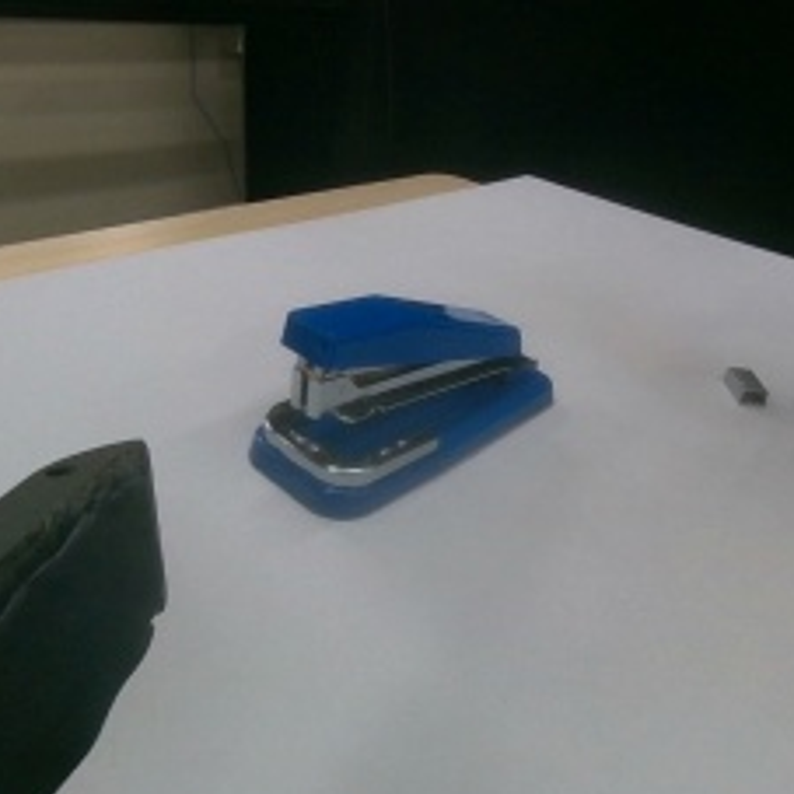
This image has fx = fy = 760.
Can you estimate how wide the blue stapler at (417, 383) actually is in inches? 2.8
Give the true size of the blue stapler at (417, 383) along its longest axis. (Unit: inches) 4.2
